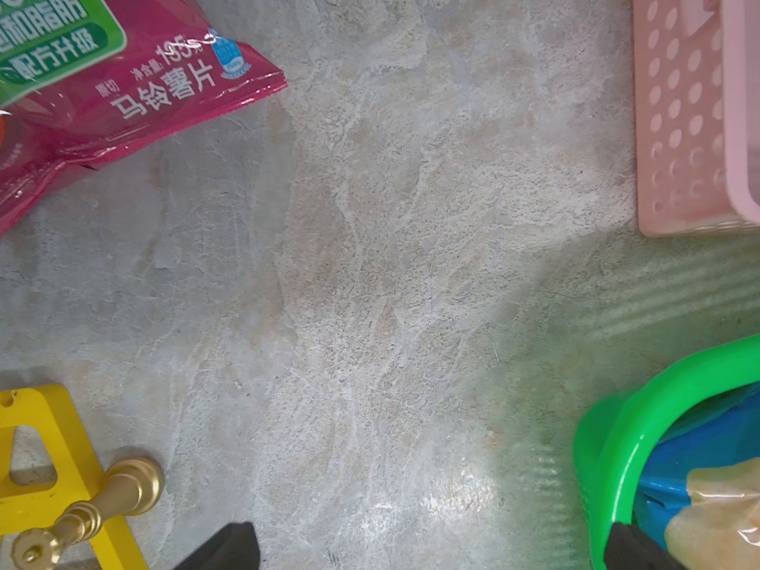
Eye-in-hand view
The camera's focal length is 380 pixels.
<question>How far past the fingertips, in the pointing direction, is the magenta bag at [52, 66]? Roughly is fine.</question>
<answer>0.12 m</answer>
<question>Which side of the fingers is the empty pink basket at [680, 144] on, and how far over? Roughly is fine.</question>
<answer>0.13 m to the right</answer>
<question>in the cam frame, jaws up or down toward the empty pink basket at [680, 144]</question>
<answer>up</answer>
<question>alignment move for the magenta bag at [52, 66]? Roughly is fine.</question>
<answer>0.15 m to the left and 0.10 m up</answer>
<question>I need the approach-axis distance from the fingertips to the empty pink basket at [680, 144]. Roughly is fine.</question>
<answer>0.15 m</answer>
